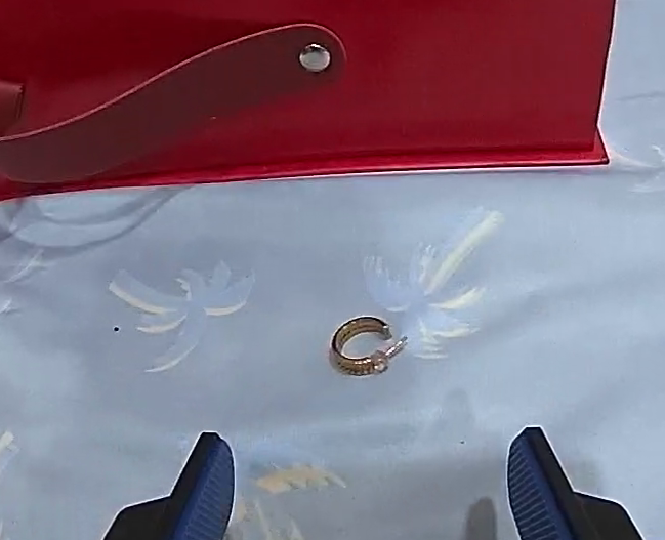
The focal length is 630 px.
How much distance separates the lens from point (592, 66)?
0.187m

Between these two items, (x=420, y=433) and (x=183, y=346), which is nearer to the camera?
(x=420, y=433)

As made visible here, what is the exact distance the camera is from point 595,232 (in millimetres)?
189

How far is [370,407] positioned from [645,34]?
0.231m

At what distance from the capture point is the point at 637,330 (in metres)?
0.162

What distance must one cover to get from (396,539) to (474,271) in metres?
0.084

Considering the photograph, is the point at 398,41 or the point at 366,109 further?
the point at 366,109

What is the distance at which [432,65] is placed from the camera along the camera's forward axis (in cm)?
19.5

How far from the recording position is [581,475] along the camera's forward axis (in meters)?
0.139

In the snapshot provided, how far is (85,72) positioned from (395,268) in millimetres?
128

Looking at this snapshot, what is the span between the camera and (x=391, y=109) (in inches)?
8.25

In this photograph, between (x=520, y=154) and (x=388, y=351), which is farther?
(x=520, y=154)

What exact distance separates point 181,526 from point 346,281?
11.1 cm

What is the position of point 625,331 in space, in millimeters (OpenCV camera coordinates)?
(81, 17, 163)

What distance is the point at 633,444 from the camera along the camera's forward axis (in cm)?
14.1

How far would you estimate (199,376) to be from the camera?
0.178m

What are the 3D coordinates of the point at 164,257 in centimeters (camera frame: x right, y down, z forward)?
(-5.8, -0.4, 21.3)

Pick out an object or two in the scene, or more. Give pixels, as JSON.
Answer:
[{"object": "hoop", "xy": [364, 346]}]
